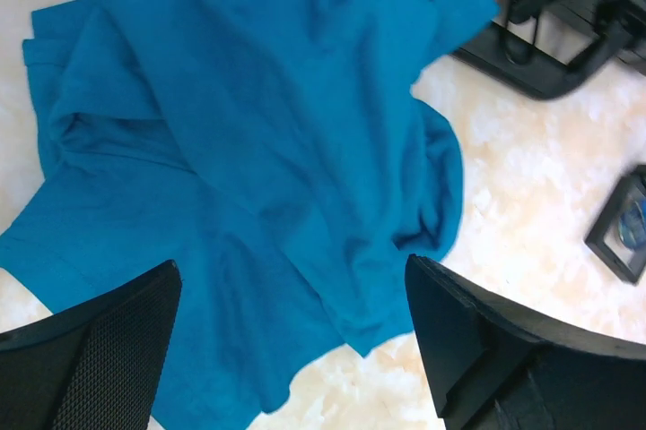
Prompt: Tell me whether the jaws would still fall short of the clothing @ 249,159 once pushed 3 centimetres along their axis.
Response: yes

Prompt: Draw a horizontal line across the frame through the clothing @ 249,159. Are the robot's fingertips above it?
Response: no

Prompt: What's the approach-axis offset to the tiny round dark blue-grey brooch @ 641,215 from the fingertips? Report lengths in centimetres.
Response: 12.2 centimetres

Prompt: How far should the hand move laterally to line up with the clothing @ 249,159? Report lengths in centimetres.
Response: 2.3 centimetres to the left

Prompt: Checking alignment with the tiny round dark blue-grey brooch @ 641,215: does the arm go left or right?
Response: right

